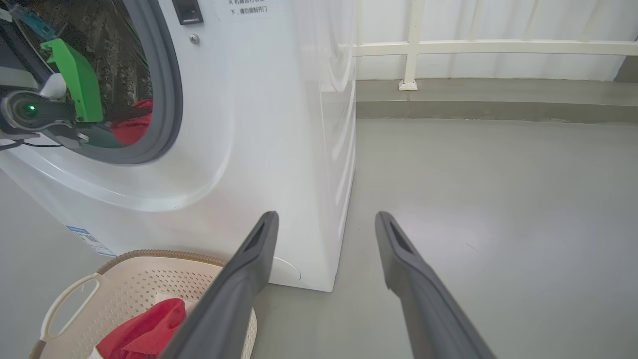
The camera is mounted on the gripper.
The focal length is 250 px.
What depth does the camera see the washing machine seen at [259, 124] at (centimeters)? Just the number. 24.2
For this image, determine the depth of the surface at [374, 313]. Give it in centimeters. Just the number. 46.1
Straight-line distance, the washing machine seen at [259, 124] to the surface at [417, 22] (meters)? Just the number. 0.981
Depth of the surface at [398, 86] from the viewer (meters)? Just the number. 1.067
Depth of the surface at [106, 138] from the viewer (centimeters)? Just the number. 35.5
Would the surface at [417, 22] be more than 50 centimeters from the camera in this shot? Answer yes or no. Yes.
